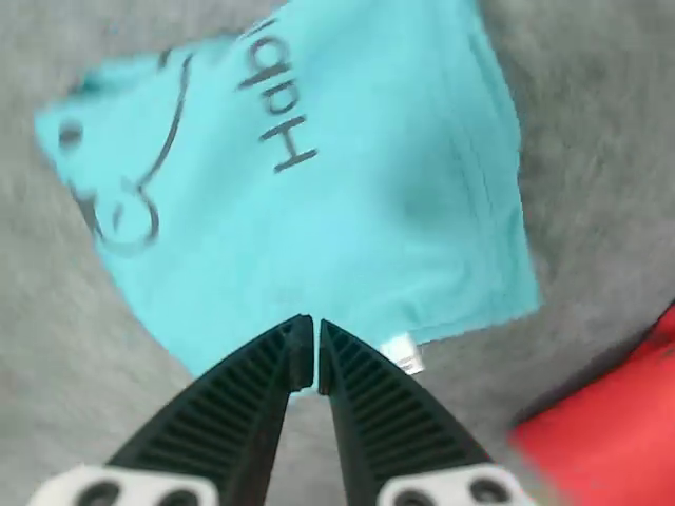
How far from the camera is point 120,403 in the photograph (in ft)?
0.788

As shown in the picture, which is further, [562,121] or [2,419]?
[2,419]

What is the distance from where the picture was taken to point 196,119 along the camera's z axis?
0.188 m

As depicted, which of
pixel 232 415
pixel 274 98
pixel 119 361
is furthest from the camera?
pixel 119 361

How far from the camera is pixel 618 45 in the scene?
191 mm

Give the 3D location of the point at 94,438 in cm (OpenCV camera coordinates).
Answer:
(-13.1, 9.6, 24.7)

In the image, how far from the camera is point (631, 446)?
22.4 cm

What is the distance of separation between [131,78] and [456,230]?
144mm

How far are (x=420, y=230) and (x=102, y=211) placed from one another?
0.435 ft

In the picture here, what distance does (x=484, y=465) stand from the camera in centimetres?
8.1

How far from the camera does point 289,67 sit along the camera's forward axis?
0.184 m

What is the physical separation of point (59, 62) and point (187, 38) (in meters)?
0.052

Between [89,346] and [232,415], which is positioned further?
[89,346]

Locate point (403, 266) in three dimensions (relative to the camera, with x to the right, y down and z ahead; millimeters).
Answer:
(24, 5, 203)

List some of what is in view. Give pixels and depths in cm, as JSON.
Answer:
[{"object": "teal shirt", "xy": [316, 179], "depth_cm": 19.4}, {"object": "red shirt", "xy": [611, 431], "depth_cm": 22.3}]

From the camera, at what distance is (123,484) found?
0.070 m

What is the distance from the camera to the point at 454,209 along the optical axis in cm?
19.8

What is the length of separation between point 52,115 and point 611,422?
0.277 meters
